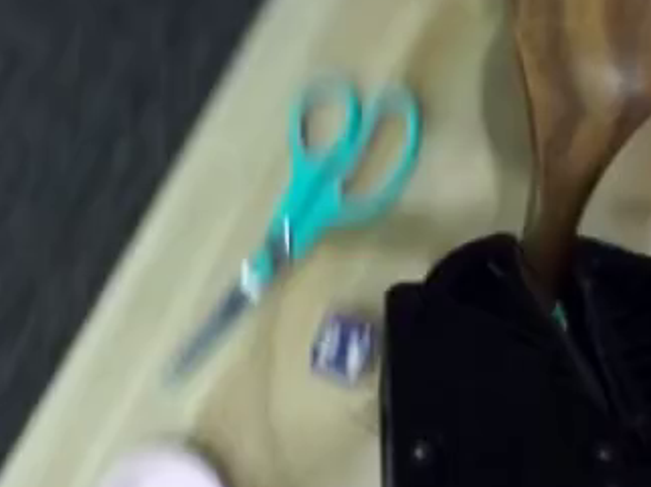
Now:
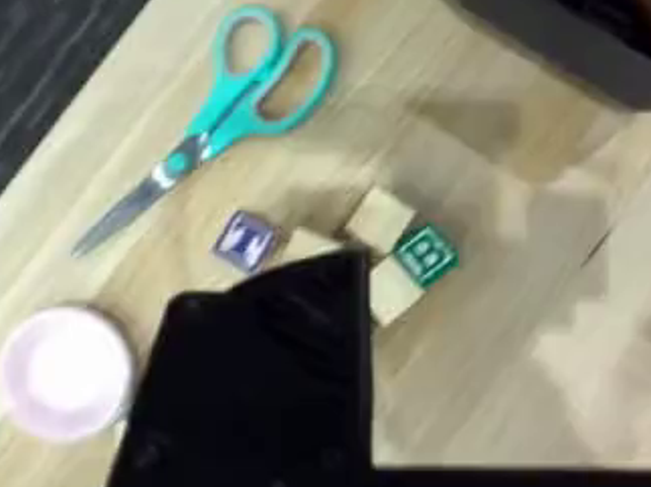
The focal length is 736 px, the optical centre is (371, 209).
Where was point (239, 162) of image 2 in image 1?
[326, 262]
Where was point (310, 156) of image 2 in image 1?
[407, 234]
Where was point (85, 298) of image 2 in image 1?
[181, 429]
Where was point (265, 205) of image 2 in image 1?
[359, 304]
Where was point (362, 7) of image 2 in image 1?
[440, 61]
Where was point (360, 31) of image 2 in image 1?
[443, 87]
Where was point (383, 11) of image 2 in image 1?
[464, 61]
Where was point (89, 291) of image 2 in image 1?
[185, 422]
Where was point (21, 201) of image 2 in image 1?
[105, 330]
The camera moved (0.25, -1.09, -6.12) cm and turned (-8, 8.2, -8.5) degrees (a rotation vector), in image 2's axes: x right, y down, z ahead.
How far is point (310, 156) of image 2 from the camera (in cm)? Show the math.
Same point in image 1: (407, 234)
Lens distortion: small
With the camera's turn undone = (407, 234) rotated by (8, -8.2, 8.5) degrees = (305, 128)
Shift in y = 128 − 156 = -28 px
Pixels from centre = 128 − 209 = -81 px
Depth = (focal length × move down − pixels from centre × move ahead) ÷ shift = (736 × (-1.09) − (-81) × (-6.12)) ÷ (-28) = (-802.24 − 495.72) ÷ (-28) = -1297.96 ÷ (-28) = 46.4 cm
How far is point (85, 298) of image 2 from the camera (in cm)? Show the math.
Same point in image 1: (181, 429)
Lens distortion: small
With the camera's turn undone = (181, 429) rotated by (8, -8.2, 8.5) degrees = (47, 291)
Shift in x = 47 − 85 = -38 px
Pixels from centre = 47 − 371 = -324 px
Depth = (focal length × move right − pixels from centre × move ahead) ÷ shift = (736 × 0.25 − (-324) × (-6.12)) ÷ (-38) = (184 − 1982.88) ÷ (-38) = -1798.88 ÷ (-38) = 47.3 cm
